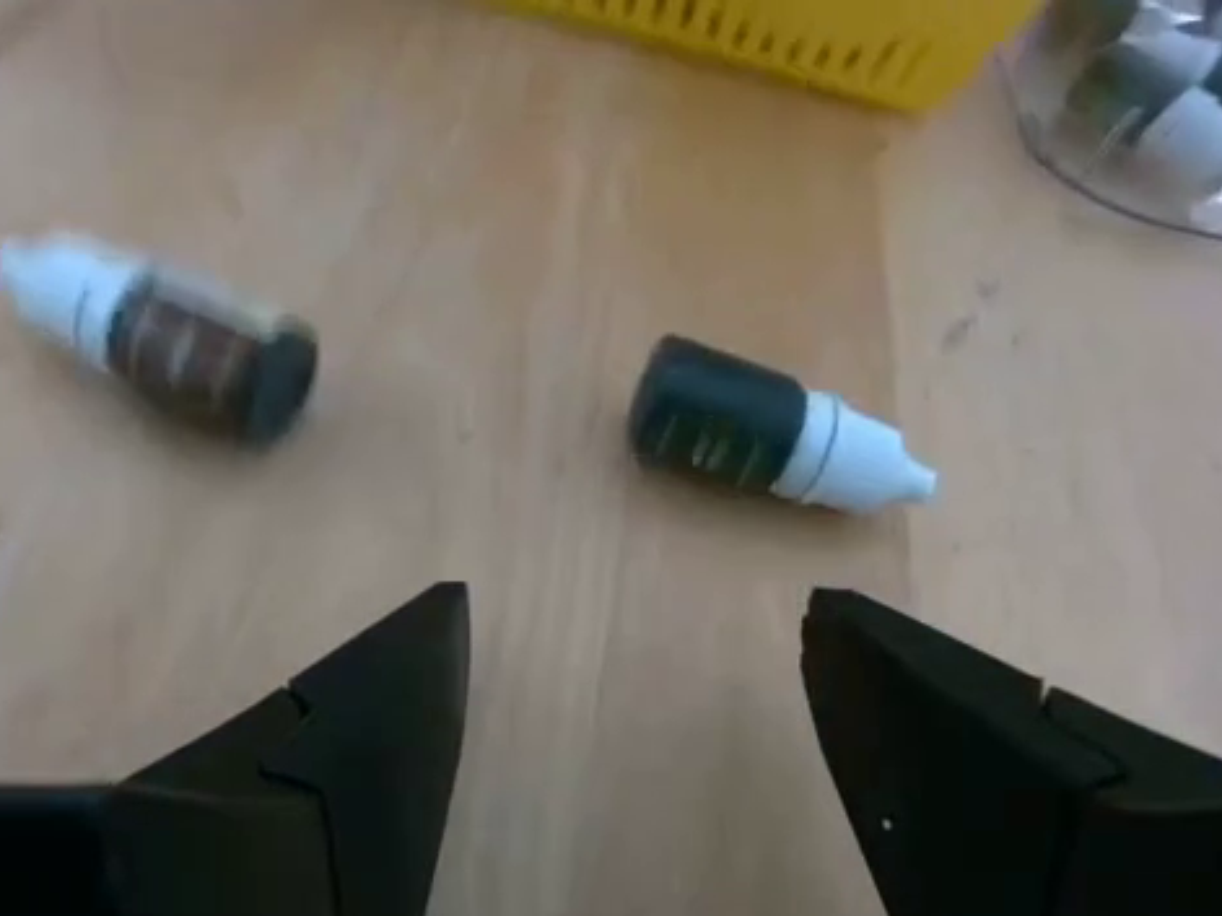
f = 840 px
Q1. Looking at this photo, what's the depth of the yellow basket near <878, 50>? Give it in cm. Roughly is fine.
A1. Approximately 20 cm.

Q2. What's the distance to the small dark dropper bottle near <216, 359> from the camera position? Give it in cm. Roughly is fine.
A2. The small dark dropper bottle near <216, 359> sits about 11 cm away.

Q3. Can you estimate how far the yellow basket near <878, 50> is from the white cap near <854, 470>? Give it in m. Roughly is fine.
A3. Somewhere around 0.13 m.

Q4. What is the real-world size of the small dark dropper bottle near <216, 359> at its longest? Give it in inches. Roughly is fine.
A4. Around 2 in, longest side.

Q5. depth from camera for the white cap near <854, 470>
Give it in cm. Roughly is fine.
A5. I'd estimate 13 cm.

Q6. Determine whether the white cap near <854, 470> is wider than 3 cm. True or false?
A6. False

